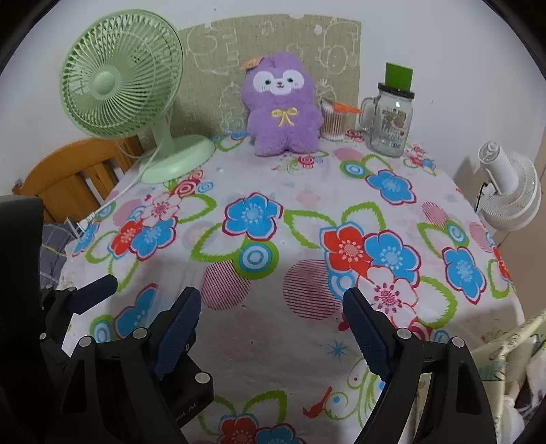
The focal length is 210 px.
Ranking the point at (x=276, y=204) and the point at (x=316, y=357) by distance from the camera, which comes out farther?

point at (x=276, y=204)

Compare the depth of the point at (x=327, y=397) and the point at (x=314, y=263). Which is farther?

point at (x=314, y=263)

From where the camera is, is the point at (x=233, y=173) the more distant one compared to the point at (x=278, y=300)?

Yes.

